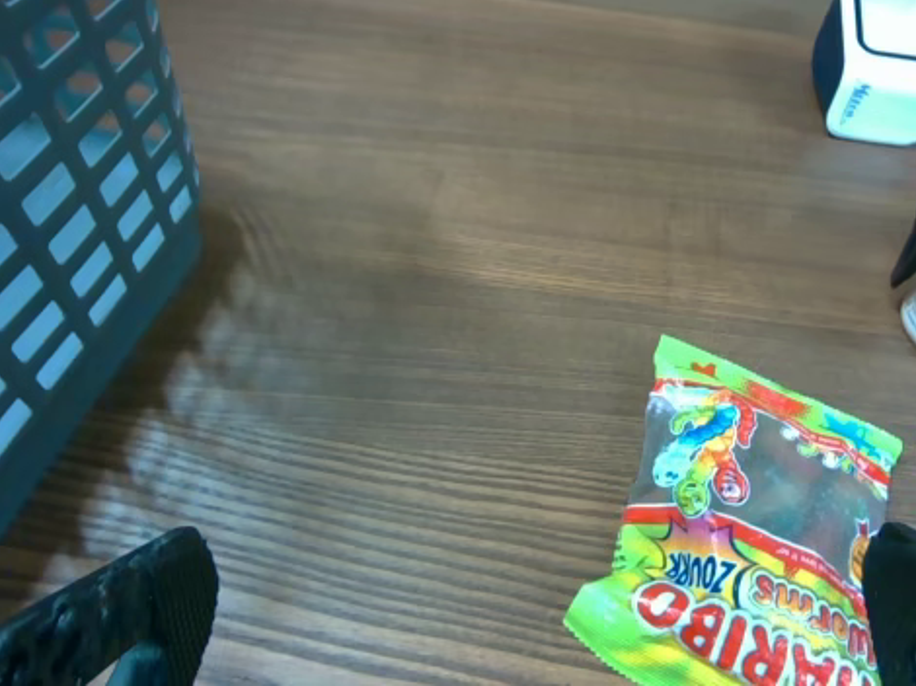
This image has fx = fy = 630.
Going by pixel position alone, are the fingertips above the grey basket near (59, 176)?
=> no
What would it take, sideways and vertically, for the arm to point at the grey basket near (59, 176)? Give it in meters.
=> left by 0.191 m and up by 0.020 m
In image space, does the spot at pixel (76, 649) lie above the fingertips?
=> no
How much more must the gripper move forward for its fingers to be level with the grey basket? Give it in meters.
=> 0.179 m
